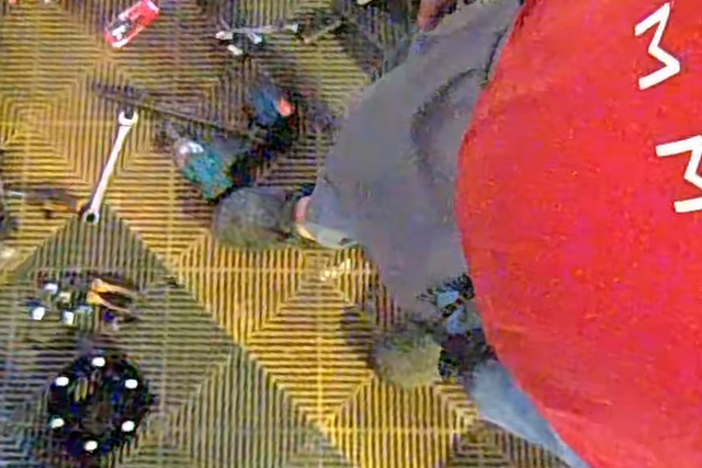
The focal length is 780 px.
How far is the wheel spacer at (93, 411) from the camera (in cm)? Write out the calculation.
Edge pixels: (98, 348), (98, 460)
Physical span ≈ 19.5 cm
Span in the image = 460 - 348 = 112 px
Depth = focal length · physical span / span in the image = 780 · 19.5 / 112 = 135.8 cm
